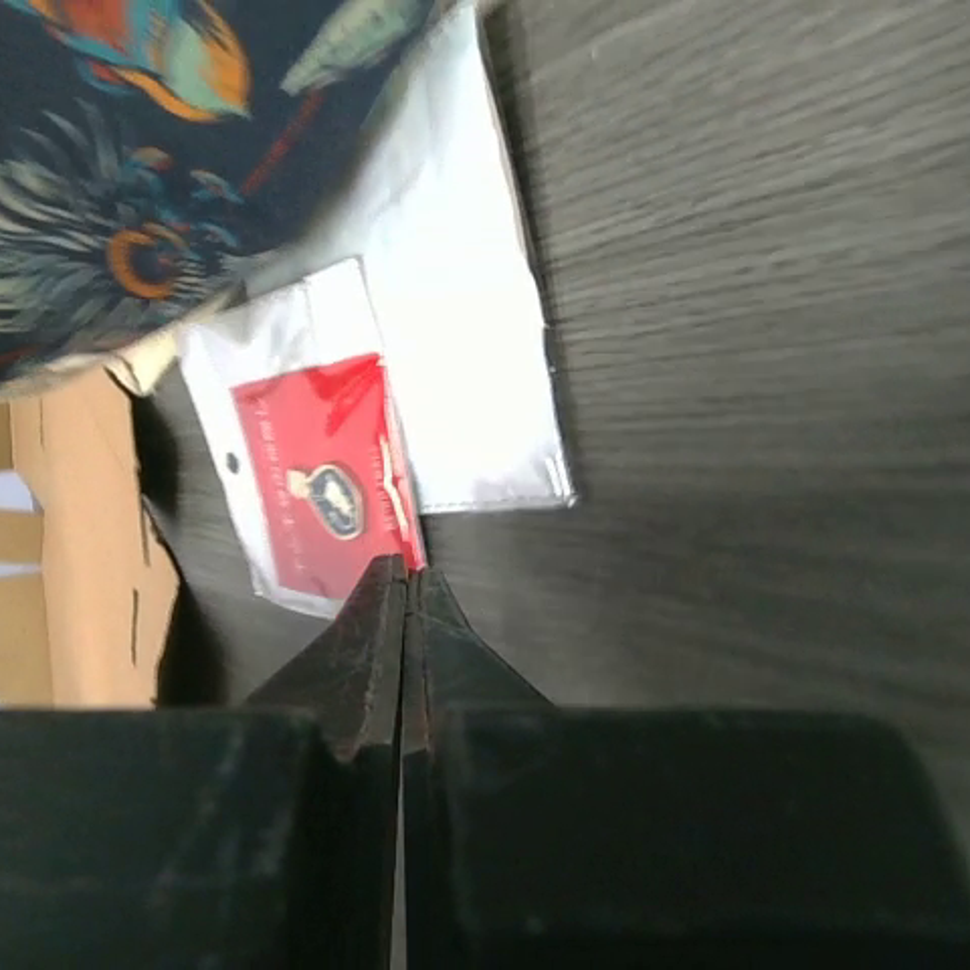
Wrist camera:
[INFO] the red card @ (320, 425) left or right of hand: left
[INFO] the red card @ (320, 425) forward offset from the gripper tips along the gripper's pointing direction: 6 cm
